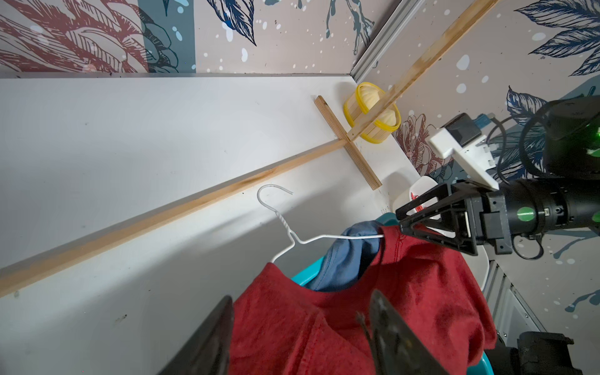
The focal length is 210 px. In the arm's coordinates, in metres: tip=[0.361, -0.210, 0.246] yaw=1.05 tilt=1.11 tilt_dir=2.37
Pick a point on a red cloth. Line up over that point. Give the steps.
Red cloth: at (297, 328)
Going straight down, the gripper lands at: (239, 316)
Offset right in the picture ~ 0.044 m
Offset up in the picture ~ -0.008 m
Picture right, in the arm's axes = (cos(yaw), sin(yaw)) = (cos(1.05), sin(1.05)) = (0.498, 0.867)
Picture up, in the arm's axes = (-sin(yaw), cos(yaw)) = (-0.867, 0.498)
Move = offset right * picture right + offset up * picture up = 0.044 * (0.498, 0.867) + (-0.008) * (-0.867, 0.498) = (0.029, 0.034) m
Target = tip + move = (0.361, -0.210) + (0.029, 0.034) = (0.390, -0.176) m
Length of the move = sqrt(0.029**2 + 0.034**2) = 0.045 m
Lined up to begin with (within 0.02 m)? 0.045 >= 0.02, so no
